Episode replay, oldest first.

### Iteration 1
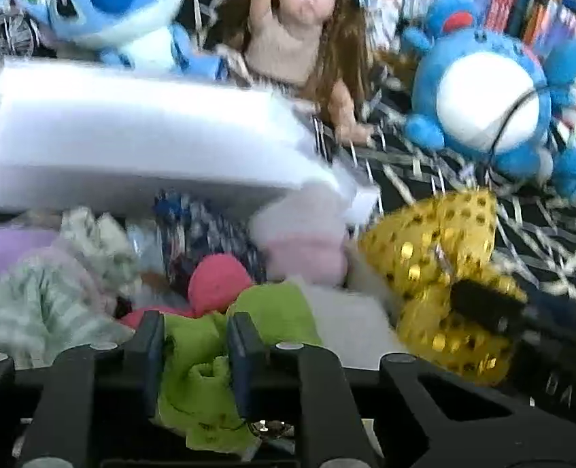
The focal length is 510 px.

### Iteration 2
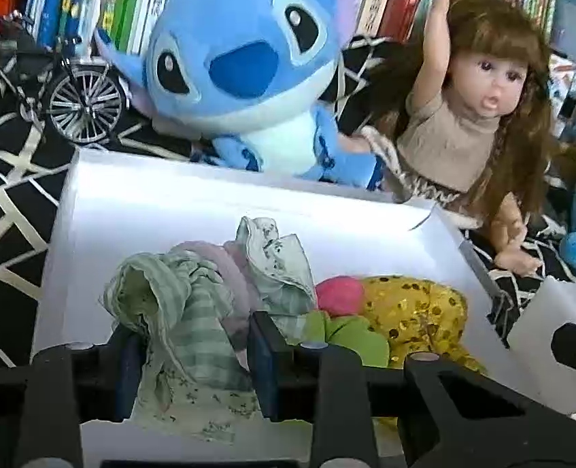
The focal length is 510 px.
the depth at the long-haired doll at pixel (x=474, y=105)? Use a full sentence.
In camera coordinates, the long-haired doll at pixel (x=474, y=105) has a depth of 41.1 centimetres.

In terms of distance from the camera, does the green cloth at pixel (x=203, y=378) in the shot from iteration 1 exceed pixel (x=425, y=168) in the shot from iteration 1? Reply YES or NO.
NO

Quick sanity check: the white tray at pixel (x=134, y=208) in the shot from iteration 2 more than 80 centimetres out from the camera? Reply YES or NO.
NO

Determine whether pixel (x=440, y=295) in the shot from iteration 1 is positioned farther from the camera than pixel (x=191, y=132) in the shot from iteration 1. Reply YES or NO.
NO

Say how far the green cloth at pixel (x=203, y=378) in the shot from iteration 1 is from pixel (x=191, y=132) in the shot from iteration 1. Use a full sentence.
Measured point to point, the green cloth at pixel (x=203, y=378) in the shot from iteration 1 and pixel (x=191, y=132) in the shot from iteration 1 are 35.4 centimetres apart.

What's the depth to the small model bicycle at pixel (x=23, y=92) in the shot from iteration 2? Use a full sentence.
In camera coordinates, the small model bicycle at pixel (x=23, y=92) in the shot from iteration 2 has a depth of 36.1 centimetres.

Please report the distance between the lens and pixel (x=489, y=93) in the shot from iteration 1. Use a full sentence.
The photo places pixel (x=489, y=93) in the shot from iteration 1 at a depth of 60.9 centimetres.

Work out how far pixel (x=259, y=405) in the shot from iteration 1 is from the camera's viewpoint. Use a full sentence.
The z-distance from the camera to pixel (x=259, y=405) in the shot from iteration 1 is 10.1 centimetres.

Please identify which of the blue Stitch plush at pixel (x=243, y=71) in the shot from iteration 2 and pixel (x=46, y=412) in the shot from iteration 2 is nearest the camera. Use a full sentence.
Of the blue Stitch plush at pixel (x=243, y=71) in the shot from iteration 2 and pixel (x=46, y=412) in the shot from iteration 2, the lower depth value goes to pixel (x=46, y=412) in the shot from iteration 2.

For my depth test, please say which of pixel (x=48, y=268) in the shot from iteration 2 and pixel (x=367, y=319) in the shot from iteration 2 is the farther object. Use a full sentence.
Between pixel (x=367, y=319) in the shot from iteration 2 and pixel (x=48, y=268) in the shot from iteration 2, the one that lies farther from the camera is pixel (x=367, y=319) in the shot from iteration 2.

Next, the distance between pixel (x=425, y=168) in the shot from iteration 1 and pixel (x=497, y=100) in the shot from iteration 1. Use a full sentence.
The straight-line distance between pixel (x=425, y=168) in the shot from iteration 1 and pixel (x=497, y=100) in the shot from iteration 1 is 14.7 centimetres.

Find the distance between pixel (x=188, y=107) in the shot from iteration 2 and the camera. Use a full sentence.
The scene depth at pixel (x=188, y=107) in the shot from iteration 2 is 35.0 centimetres.

